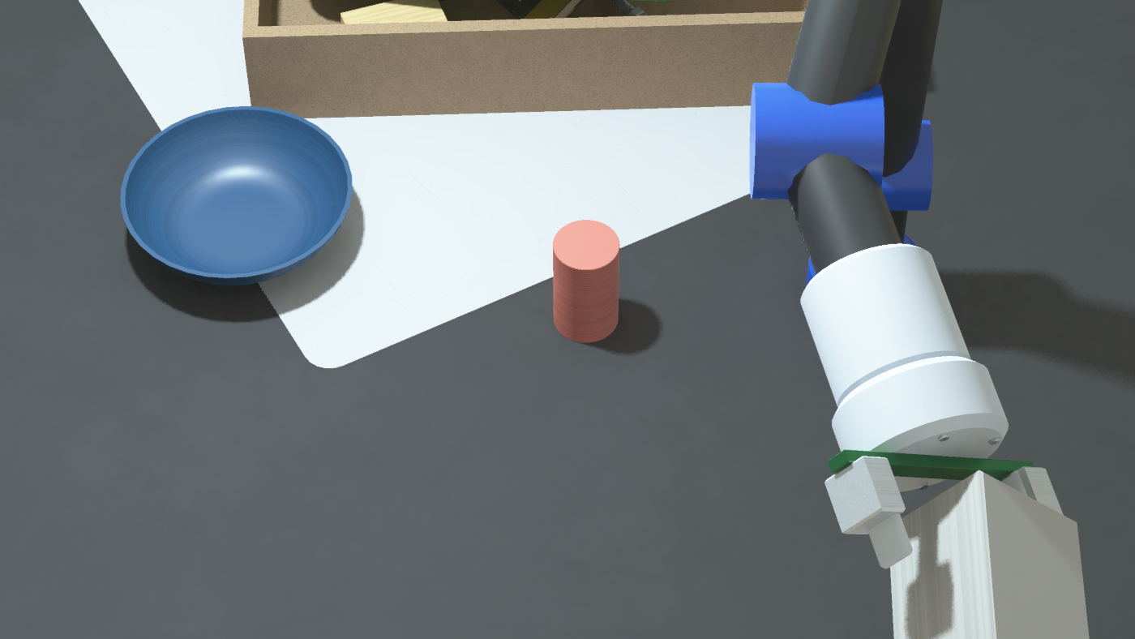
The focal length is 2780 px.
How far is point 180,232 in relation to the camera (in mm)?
1744

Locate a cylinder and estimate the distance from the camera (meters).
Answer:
(585, 280), 1.648 meters

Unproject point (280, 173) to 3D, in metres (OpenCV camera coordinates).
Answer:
(-0.183, -0.093, 1.770)

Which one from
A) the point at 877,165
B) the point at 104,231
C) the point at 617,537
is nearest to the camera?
the point at 877,165

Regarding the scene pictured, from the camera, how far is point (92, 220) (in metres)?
1.757

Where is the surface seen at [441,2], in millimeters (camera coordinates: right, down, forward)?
(-85, -213, 1876)

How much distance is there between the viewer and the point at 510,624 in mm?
1563

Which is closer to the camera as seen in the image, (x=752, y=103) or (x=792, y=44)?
(x=752, y=103)

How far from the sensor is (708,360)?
1.684 metres

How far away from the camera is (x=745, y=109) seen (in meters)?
1.816

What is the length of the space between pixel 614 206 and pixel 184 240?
0.271 m

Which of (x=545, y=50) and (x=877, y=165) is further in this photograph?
(x=545, y=50)

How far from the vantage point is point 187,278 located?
1.726 m

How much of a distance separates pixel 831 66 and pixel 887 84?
28.5 centimetres

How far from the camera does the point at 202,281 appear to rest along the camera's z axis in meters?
1.693

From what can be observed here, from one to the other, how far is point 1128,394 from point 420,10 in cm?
52.4

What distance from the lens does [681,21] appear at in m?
1.762

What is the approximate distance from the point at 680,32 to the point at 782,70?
7.7 centimetres
